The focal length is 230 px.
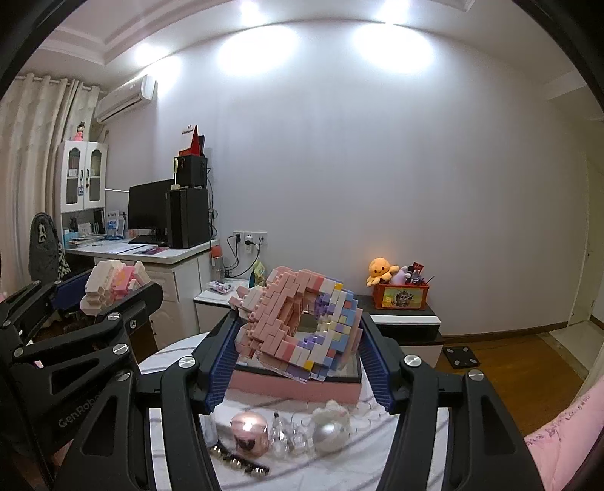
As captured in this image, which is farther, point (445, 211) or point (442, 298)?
point (442, 298)

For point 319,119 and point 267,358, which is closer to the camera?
point 267,358

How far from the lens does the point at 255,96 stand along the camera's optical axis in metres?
1.306

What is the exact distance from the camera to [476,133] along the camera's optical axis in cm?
109.9

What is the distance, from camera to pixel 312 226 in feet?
4.732

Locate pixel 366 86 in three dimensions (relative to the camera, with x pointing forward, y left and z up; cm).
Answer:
(117.8, -45.6, 113.7)

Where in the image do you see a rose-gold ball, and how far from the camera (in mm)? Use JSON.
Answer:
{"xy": [249, 432], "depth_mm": 207}

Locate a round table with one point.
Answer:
[358,462]

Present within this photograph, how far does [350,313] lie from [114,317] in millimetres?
112

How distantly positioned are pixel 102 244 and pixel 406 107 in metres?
2.482

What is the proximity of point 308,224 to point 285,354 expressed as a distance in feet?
4.541

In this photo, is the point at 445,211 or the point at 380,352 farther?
the point at 445,211

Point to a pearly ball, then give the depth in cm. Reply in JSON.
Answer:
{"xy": [330, 434], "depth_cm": 21.6}

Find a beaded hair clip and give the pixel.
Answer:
[241, 463]

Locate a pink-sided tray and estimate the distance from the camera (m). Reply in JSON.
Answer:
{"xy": [295, 388], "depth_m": 0.309}

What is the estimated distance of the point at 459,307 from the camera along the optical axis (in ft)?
4.567

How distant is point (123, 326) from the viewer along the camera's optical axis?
8.5 centimetres

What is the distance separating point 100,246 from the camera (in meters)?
1.355

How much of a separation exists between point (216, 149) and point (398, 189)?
124.0 cm

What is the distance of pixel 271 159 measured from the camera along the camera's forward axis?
1389 millimetres

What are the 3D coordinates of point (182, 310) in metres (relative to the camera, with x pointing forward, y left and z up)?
(1.170, 0.645, -0.290)

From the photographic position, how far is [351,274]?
4.818ft
